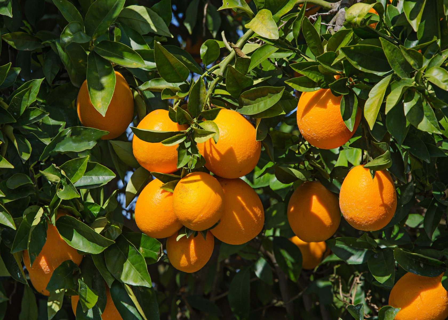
For the fruit stem near (227, 62), the width is 0.01m.
In the real world, the longest dimension of the orange near (50, 258) is about 0.10m.
The longest measurement of the green leaf near (73, 141) is around 0.09m.
Measured from the camera, the green leaf near (73, 141) is 0.81m away.
